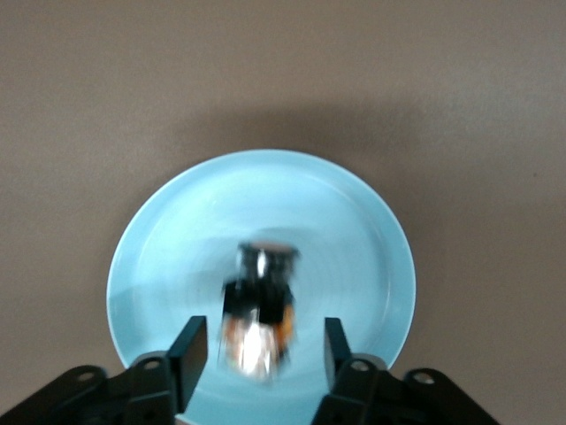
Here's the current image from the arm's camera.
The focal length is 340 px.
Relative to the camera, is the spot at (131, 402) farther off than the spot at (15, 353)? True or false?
False.

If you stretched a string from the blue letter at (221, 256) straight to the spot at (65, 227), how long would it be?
I can't answer that: there isn't a blue letter in the photo.

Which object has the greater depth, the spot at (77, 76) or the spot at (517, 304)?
The spot at (517, 304).

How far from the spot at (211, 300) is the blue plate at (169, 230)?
51 mm.

